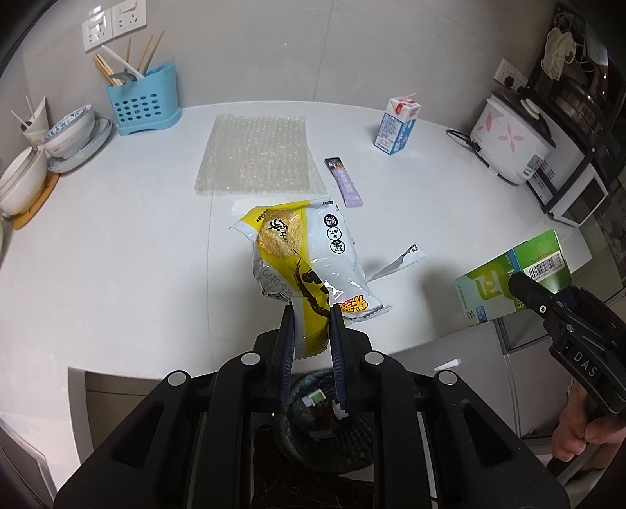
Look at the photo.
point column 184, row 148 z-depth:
35.5 centimeters
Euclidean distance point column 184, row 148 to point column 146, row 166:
7.7 centimeters
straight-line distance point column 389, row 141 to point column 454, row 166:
19.4 centimeters
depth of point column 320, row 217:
15.6 centimeters
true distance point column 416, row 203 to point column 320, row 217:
26.7 centimeters
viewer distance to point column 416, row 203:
35.7 centimeters
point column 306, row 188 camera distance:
33.2 centimeters
